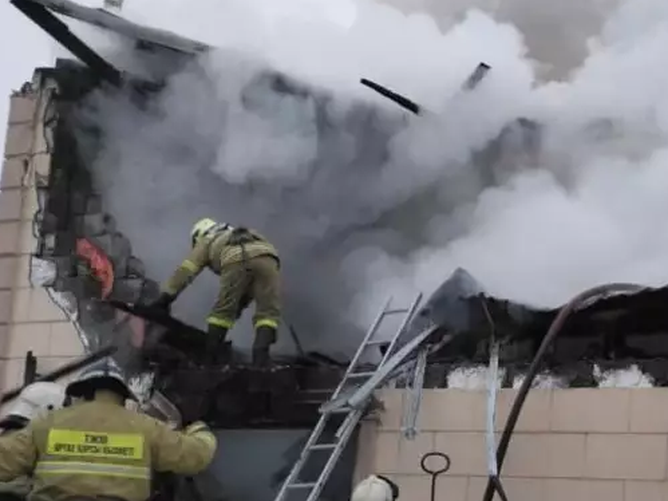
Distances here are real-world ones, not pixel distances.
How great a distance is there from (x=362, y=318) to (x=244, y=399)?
1.08m

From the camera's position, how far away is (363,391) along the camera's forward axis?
634cm

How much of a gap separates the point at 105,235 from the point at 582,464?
12.5 feet

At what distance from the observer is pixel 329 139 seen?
346 inches

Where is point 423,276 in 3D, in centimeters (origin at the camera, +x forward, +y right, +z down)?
(758, 56, 16)

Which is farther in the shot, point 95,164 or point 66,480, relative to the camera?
point 95,164

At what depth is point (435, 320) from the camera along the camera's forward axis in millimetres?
6528

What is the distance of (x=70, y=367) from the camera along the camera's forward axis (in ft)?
25.9

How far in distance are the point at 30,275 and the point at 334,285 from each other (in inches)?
80.1

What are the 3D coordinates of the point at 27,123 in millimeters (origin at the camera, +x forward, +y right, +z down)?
(8619, -2109, -874)

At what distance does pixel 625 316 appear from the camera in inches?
234

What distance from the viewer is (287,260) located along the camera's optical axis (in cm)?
867

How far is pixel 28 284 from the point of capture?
8305 millimetres

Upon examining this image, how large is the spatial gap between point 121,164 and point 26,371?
61.6 inches

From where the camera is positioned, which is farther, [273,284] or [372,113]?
[372,113]

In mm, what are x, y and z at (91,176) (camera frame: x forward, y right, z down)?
(8473, -1648, -507)

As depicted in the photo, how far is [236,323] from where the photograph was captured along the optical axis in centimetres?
806

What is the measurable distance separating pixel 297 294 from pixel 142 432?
144 inches

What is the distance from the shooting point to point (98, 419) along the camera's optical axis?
192 inches

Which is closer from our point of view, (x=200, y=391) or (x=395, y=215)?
(x=200, y=391)

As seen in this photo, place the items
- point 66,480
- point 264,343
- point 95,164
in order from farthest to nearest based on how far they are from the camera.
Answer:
point 95,164
point 264,343
point 66,480

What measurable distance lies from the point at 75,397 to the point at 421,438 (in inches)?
80.8

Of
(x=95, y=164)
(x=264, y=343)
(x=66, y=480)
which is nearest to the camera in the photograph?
(x=66, y=480)
